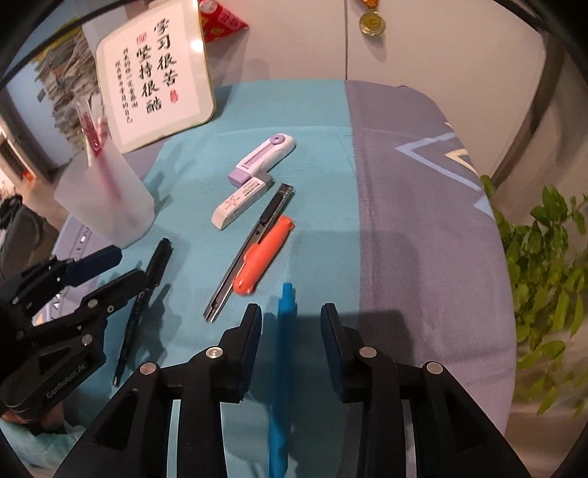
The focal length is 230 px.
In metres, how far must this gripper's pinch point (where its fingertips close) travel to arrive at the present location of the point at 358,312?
0.045

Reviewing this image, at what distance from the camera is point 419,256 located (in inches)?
6.10

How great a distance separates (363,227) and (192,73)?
30.5 cm

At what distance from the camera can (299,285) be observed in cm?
15.5

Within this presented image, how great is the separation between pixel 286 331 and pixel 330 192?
0.121 meters

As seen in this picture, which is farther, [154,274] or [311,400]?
[154,274]

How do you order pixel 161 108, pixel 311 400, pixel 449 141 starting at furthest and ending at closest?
pixel 161 108 → pixel 449 141 → pixel 311 400

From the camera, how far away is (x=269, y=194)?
0.196m

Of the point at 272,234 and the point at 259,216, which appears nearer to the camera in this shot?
the point at 272,234

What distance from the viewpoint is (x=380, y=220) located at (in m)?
0.173

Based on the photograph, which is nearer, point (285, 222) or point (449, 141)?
point (285, 222)

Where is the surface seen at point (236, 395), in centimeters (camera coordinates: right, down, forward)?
(-1.9, 5.1, 6.6)

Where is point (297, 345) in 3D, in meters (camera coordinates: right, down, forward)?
(0.004, 0.060, 0.136)

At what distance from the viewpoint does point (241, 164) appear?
0.655ft

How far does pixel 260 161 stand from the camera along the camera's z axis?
0.198 meters

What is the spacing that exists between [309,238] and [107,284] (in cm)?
15.0

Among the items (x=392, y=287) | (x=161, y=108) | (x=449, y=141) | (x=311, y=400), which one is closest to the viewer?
(x=311, y=400)

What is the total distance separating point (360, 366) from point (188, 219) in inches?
7.29

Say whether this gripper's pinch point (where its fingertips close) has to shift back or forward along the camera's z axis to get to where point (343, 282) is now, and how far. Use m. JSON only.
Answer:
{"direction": "forward", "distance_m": 0.024}

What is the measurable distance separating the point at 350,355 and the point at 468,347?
0.387ft

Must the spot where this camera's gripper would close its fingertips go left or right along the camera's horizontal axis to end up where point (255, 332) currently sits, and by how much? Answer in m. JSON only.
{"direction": "left", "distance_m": 0.018}

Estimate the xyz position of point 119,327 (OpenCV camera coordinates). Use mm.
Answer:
(-153, 67, 149)

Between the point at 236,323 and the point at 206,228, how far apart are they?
0.088 meters

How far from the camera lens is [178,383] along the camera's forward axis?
0.064m

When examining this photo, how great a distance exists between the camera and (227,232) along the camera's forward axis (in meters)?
0.182

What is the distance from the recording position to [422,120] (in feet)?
0.782

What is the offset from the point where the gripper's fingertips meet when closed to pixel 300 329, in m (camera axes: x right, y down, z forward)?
(0.004, 0.014, 0.012)
